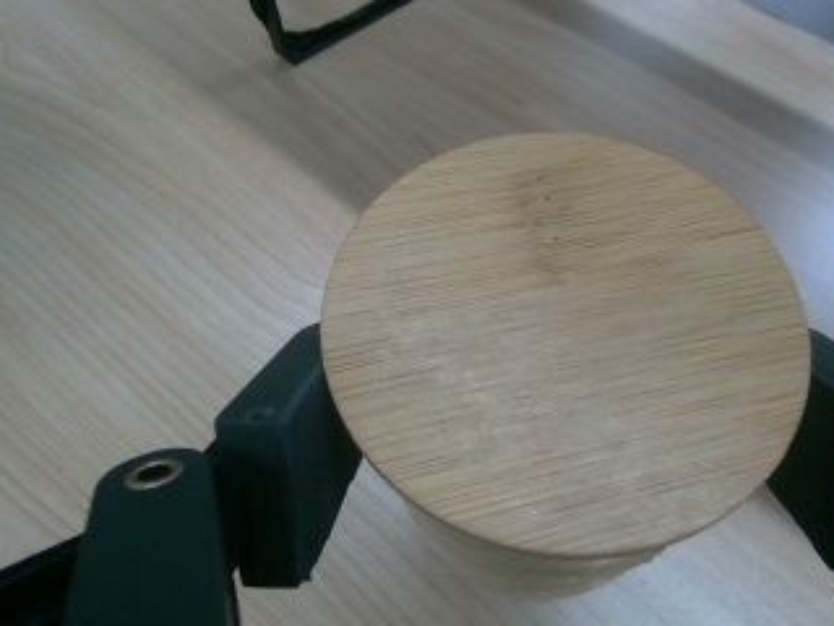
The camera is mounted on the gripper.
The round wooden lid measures 65 mm across.
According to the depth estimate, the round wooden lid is 76 mm from the camera.
